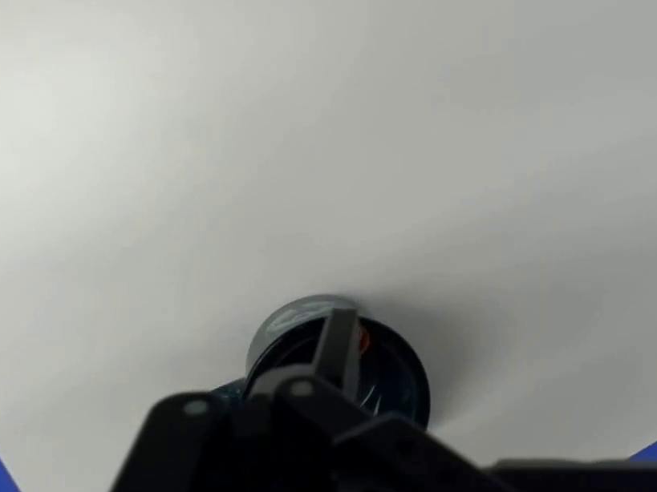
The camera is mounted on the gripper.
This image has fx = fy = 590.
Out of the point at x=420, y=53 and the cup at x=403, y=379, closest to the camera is the cup at x=403, y=379.
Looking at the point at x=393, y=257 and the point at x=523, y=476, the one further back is the point at x=393, y=257.
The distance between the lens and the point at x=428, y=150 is 39.8 cm.
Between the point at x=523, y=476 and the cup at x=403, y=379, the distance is 23.2 cm.
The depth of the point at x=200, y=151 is 37.8 cm.
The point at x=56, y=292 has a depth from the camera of 37.6 cm.
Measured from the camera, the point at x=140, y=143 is 37.4 cm away.
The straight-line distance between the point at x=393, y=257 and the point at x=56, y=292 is 20.9 cm.
